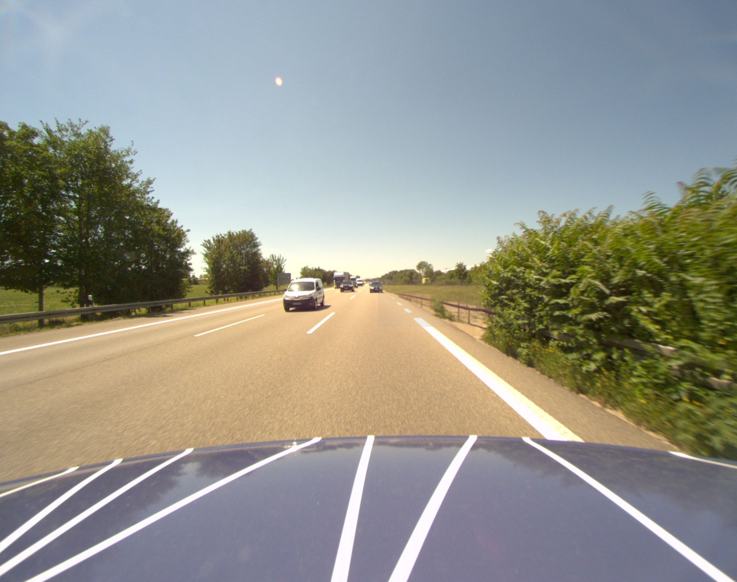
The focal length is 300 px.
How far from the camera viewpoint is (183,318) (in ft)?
51.2

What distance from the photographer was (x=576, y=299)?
162 inches

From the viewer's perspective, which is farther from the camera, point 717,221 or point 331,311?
point 331,311

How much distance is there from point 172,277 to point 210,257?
5754mm

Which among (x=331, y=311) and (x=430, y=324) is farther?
(x=331, y=311)

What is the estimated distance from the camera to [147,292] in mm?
22917

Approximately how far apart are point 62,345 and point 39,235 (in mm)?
13296

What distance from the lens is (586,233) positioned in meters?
4.64

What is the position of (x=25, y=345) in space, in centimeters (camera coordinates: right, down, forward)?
(-1070, 169, 957)

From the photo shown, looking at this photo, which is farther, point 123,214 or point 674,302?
point 123,214

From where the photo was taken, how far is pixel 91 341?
9.93 meters

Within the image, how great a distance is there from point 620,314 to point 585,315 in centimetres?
38

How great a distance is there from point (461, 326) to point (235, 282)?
115 feet

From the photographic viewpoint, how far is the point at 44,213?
1602 centimetres

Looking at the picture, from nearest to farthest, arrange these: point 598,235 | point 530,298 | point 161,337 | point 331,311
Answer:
point 598,235 < point 530,298 < point 161,337 < point 331,311

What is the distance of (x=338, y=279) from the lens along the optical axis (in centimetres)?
7327

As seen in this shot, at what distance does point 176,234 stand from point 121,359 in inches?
833

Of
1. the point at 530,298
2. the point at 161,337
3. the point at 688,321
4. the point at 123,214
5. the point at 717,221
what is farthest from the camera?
the point at 123,214

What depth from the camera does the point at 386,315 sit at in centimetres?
1363

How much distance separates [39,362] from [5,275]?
516 inches

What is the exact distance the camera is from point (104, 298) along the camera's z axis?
20.2 m

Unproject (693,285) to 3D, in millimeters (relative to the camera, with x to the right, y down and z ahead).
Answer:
(3400, -64, 3129)

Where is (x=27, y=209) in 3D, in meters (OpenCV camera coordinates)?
(-20.72, -4.95, 18.43)
